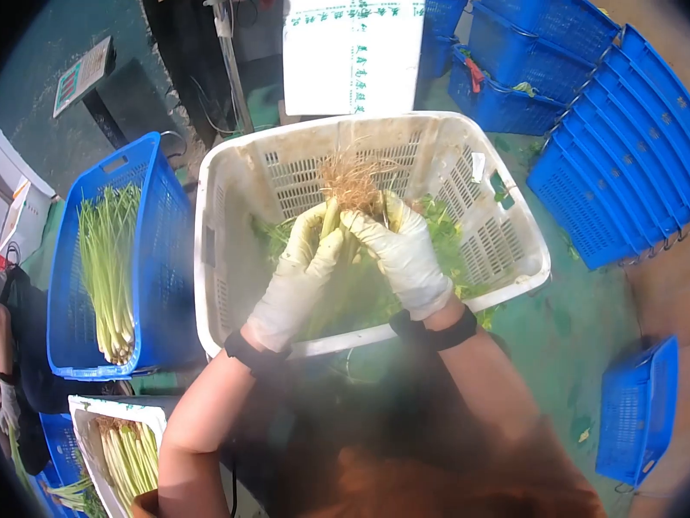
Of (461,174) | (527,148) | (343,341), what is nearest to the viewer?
(343,341)

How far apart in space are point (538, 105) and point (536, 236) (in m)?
0.96

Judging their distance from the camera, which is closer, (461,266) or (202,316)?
(202,316)

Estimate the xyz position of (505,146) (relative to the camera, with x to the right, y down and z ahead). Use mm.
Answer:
(797, -572, 1065)

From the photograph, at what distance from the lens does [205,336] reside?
1.240 feet

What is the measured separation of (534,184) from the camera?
2.997 ft

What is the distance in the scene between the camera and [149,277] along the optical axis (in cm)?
44.3

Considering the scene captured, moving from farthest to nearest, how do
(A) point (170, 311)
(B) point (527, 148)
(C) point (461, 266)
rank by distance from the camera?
(B) point (527, 148)
(C) point (461, 266)
(A) point (170, 311)

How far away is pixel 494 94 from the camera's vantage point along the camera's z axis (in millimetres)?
842

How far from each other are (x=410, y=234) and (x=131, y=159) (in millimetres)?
821

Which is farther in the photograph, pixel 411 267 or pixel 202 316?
pixel 202 316

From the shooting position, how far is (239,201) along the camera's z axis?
66.5 cm

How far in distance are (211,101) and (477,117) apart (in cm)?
117.2

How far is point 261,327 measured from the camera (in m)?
0.25

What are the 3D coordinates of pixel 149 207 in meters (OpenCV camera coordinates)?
(-0.441, -0.115, 0.466)

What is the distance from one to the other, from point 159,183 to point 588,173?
1.35m

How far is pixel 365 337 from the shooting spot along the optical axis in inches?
15.01

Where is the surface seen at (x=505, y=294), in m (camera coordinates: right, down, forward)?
(0.284, 0.063, 0.407)

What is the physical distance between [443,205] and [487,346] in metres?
0.63

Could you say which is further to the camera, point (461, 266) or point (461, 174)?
point (461, 266)

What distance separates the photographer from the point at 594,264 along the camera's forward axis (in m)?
0.77

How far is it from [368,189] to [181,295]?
2.142 feet

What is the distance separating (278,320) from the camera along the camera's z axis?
0.25 meters
